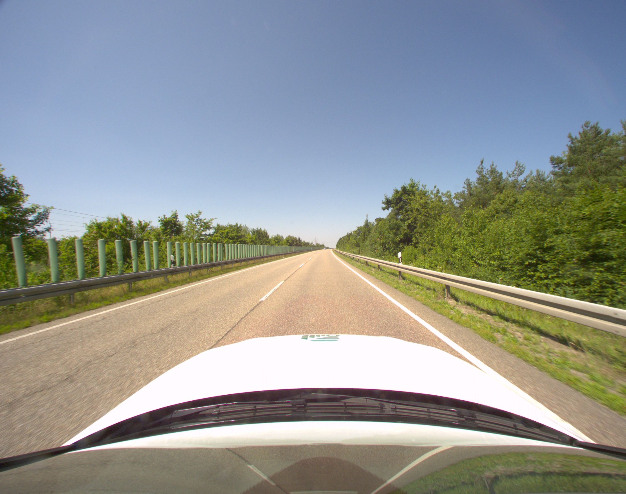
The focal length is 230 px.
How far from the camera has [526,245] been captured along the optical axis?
26.1 feet

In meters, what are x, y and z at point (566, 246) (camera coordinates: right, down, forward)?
(7.38, 0.03, 6.93)

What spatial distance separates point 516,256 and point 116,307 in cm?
1199

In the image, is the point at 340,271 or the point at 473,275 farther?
the point at 340,271

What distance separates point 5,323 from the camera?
481 cm

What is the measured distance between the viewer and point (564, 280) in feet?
21.9

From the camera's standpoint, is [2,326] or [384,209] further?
[384,209]

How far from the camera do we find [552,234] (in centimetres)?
832

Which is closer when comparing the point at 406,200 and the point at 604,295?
the point at 604,295

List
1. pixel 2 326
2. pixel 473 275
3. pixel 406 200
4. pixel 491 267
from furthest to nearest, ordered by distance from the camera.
pixel 406 200 → pixel 473 275 → pixel 491 267 → pixel 2 326

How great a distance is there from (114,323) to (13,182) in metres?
17.5

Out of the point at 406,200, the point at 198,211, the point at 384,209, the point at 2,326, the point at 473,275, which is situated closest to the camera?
the point at 2,326

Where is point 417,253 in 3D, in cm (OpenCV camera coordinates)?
(742, 58, 1733)

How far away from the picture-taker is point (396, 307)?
568cm

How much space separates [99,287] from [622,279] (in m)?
14.1

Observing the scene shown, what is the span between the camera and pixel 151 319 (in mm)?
5106

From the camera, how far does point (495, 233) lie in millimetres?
9568

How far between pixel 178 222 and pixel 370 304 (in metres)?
22.3

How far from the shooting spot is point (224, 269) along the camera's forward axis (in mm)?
15979

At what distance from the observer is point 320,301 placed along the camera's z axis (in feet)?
21.3

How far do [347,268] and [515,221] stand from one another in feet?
31.1

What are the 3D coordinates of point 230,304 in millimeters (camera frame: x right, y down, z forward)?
(-2360, 1582, 6380)

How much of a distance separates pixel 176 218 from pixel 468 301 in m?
24.0
